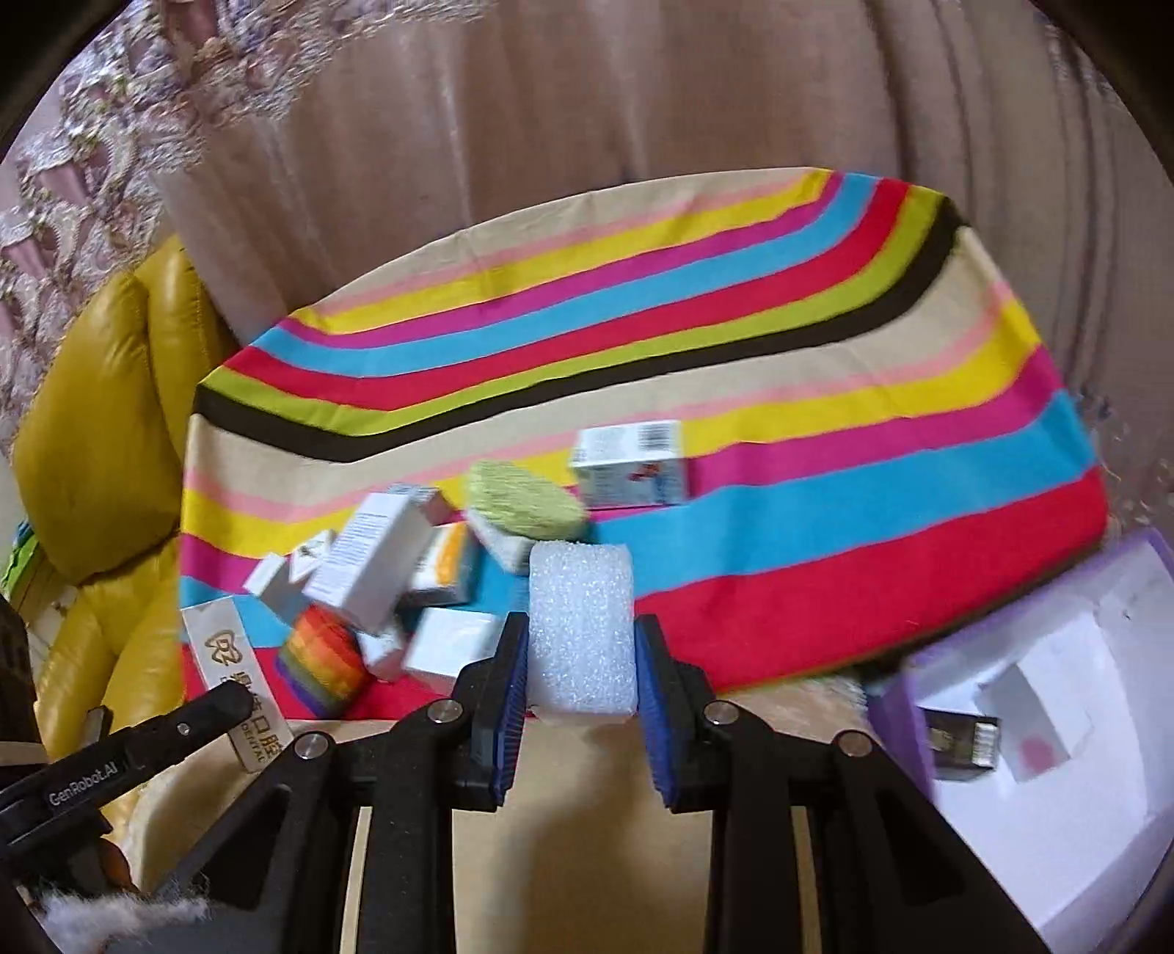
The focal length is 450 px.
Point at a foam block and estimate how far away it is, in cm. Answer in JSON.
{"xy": [580, 584], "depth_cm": 12.0}
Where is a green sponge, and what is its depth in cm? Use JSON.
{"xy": [527, 505], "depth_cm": 25.3}
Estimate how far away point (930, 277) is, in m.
0.305
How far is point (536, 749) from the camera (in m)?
0.198
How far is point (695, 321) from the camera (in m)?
0.463
